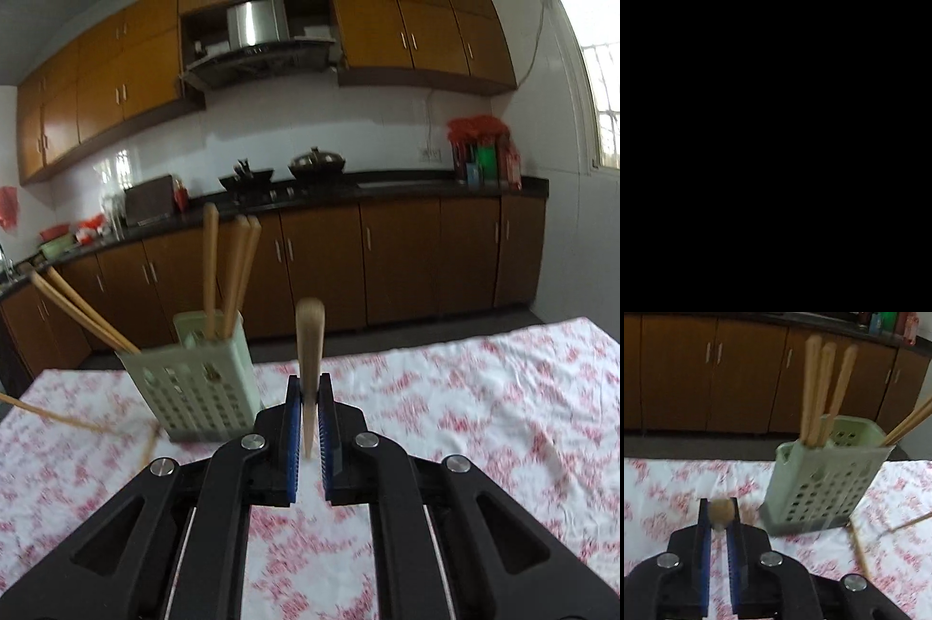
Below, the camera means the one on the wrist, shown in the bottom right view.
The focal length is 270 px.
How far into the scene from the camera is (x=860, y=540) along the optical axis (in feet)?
1.20

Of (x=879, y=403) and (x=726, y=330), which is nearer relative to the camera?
(x=726, y=330)

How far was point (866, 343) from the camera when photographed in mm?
1445

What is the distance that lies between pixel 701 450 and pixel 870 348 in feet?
3.81

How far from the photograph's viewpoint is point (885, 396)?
172.1 centimetres

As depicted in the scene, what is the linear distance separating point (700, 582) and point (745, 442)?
5.042 feet

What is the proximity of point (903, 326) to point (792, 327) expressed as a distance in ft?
3.31

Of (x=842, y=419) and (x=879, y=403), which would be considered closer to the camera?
(x=842, y=419)

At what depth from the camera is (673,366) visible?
121.1 centimetres

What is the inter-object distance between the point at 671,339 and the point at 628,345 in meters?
0.21

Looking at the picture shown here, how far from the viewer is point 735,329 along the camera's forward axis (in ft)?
3.91

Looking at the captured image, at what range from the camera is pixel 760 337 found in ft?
4.12

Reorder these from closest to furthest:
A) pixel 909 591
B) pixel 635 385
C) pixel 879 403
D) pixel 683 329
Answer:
pixel 909 591 < pixel 683 329 < pixel 635 385 < pixel 879 403

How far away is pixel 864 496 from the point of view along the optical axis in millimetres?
446

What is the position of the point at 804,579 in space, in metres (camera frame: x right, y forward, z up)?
(0.009, 0.078, -0.034)

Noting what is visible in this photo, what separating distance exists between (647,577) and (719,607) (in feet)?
0.68

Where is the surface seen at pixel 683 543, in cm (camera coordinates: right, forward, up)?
(-3.2, 9.0, -2.8)

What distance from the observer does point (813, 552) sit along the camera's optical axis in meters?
0.33

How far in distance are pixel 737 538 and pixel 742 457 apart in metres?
1.40

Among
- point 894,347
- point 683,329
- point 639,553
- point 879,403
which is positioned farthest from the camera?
point 879,403

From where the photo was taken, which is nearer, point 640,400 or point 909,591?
point 909,591

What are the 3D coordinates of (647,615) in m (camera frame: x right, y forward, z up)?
(-0.030, 0.056, -0.039)

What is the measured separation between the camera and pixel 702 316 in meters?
1.11
